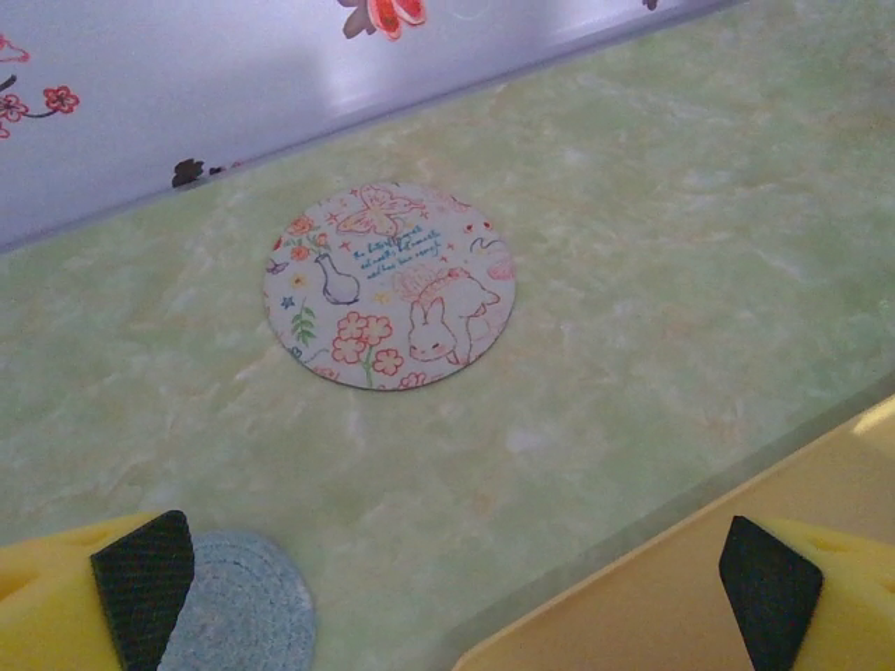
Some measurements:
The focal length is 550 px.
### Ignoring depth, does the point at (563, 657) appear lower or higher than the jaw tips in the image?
In the image, the point at (563, 657) appears lower than the jaw tips.

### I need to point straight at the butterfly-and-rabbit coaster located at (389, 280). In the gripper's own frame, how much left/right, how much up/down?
To line the gripper up with the butterfly-and-rabbit coaster located at (389, 280) in its own frame, it should move 4.7 cm left and 8.2 cm down.

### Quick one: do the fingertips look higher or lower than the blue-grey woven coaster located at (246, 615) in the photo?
In the photo, the fingertips appear higher than the blue-grey woven coaster located at (246, 615).

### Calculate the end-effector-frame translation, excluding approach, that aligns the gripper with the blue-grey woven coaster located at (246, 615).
Aiming the tool tip at the blue-grey woven coaster located at (246, 615) without moving forward requires 10.3 cm left and 18.2 cm down.

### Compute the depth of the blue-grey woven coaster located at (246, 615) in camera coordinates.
From where the picture was taken, the blue-grey woven coaster located at (246, 615) is about 27.2 cm away.

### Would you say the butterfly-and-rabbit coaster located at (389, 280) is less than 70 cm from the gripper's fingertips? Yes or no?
Yes.

